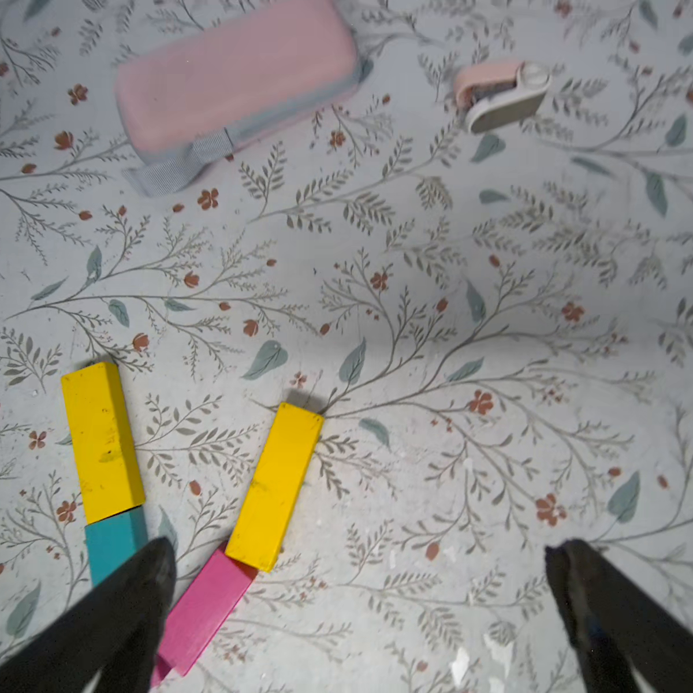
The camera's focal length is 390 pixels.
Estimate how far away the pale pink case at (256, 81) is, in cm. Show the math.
True span ≈ 16.9 cm
Edge pixels: (128, 136), (353, 41)
Span in pixels = √((353 - 128)² + (136 - 41)²) = 244 px
Distance from the camera = focal length × true span / span in pixels = 390 × 16.9 / 244 = 27.0 cm
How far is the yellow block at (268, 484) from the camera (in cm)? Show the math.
True span ≈ 2.9 cm
Edge pixels: (252, 478), (297, 495)
Span in pixels = √((297 - 252)² + (495 - 478)²) = 48 px
Distance from the camera = focal length × true span / span in pixels = 390 × 2.9 / 48 = 23.6 cm
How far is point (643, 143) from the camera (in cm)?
30.7
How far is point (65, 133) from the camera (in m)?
0.314
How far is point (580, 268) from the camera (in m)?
0.286
